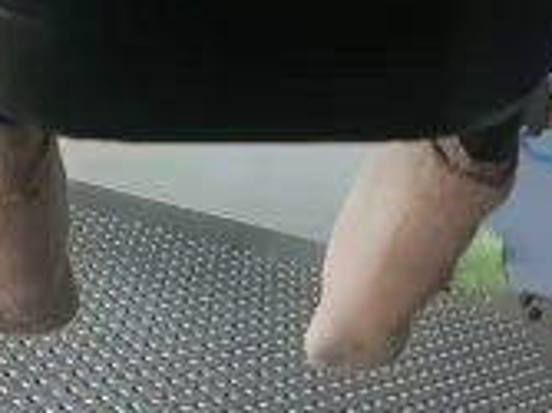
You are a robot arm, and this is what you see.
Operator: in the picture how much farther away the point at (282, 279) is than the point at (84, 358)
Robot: 19.6 cm
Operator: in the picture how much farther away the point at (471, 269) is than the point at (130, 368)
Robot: 31.9 cm
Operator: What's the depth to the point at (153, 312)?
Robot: 73.4 cm
